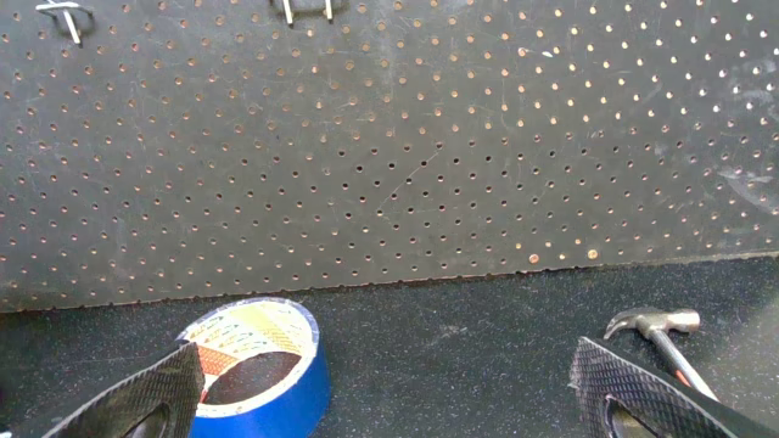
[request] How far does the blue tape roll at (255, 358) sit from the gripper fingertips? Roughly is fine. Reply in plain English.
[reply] roughly 23 cm
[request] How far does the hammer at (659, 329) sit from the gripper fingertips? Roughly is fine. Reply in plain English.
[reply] roughly 26 cm
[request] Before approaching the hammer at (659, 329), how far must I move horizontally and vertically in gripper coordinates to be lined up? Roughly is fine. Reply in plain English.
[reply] You'd move 18 cm right and 12 cm down.
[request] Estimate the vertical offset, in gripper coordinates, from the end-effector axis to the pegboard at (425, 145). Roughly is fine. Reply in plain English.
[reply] Go 2 cm down.
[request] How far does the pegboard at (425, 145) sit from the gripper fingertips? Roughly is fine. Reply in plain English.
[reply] roughly 23 cm
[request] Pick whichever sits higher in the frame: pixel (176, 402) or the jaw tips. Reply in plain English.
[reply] In the frame, the jaw tips appear higher than pixel (176, 402).
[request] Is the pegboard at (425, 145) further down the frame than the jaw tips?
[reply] No.
